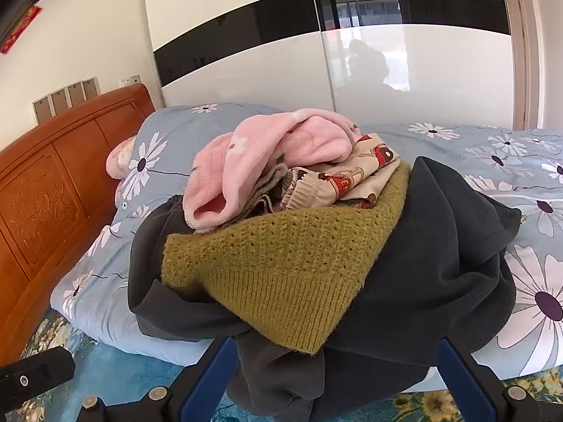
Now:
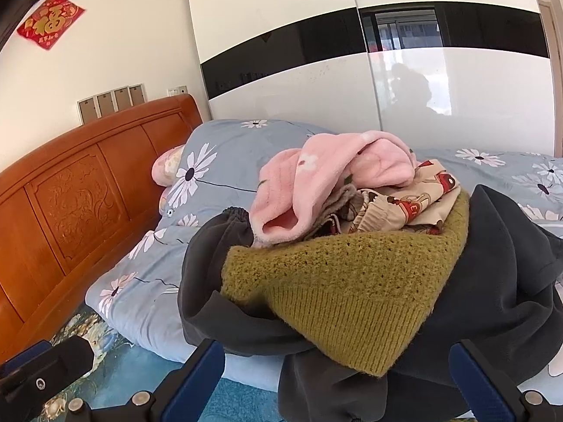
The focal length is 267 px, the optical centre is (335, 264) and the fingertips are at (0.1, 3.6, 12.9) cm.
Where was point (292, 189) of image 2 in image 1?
[222, 173]
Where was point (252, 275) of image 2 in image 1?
[185, 262]
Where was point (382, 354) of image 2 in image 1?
[313, 331]
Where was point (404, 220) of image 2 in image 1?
[335, 196]
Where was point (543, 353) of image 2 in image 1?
[489, 324]
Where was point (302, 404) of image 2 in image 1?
[243, 385]
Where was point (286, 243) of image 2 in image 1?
[215, 227]
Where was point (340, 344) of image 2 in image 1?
[273, 323]
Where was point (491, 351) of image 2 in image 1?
[432, 325]
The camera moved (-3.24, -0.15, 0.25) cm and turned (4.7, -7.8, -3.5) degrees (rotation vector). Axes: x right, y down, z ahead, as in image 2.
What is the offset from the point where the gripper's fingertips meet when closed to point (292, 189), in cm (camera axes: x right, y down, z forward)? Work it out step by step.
Same point in image 1: (222, 173)
Lens distortion: too large to triangulate
Estimated depth ≈ 25.9 cm
Right of the camera ≈ -4.3 cm
Down from the camera ≈ -7.5 cm
Offset = (right, down, depth) - fingertips = (-4.3, -7.5, 25.9) - (0.1, 3.6, 12.9) = (-4.4, -11.1, 13.0) cm
Is that point where the fingertips would close? no
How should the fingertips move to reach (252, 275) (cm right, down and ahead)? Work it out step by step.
Same point in image 1: (185, 262)
Lens distortion: too large to triangulate
Estimated depth ≈ 24.0 cm
Right of the camera ≈ -7.7 cm
Down from the camera ≈ 1.1 cm
Offset = (right, down, depth) - fingertips = (-7.7, 1.1, 24.0) - (0.1, 3.6, 12.9) = (-7.8, -2.5, 11.1) cm
Is that point where the fingertips would close? no
